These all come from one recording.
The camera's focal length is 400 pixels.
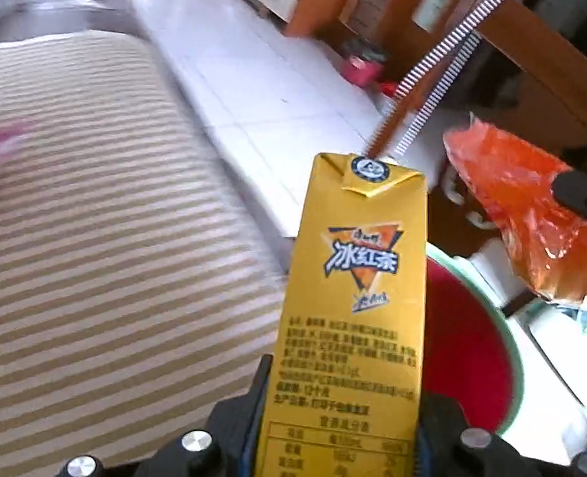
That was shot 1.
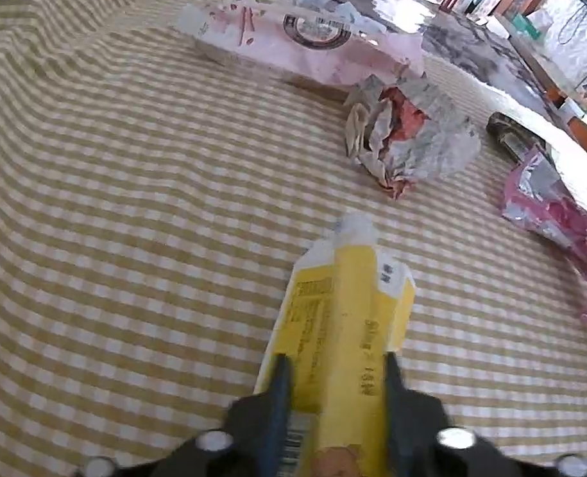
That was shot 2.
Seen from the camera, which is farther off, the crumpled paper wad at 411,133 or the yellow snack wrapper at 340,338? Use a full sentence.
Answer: Of the pair the crumpled paper wad at 411,133 and the yellow snack wrapper at 340,338, the one farther out is the crumpled paper wad.
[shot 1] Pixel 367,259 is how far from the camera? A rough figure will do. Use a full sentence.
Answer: Pixel 367,259 is at a depth of 10 cm.
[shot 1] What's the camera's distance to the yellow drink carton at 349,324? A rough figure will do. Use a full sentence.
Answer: The yellow drink carton at 349,324 appears at a camera distance of 9 cm.
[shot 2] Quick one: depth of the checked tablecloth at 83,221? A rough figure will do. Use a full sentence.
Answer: The distance from the camera to the checked tablecloth at 83,221 is 16 cm.
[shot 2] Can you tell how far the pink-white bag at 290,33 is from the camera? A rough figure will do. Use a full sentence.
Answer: The pink-white bag at 290,33 is at a depth of 24 cm.
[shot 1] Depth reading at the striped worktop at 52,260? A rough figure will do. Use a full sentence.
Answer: From where the picture was taken, the striped worktop at 52,260 is about 18 cm away.
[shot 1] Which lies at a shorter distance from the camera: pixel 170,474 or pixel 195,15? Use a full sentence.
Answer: Of pixel 170,474 and pixel 195,15, the lower depth value goes to pixel 170,474.
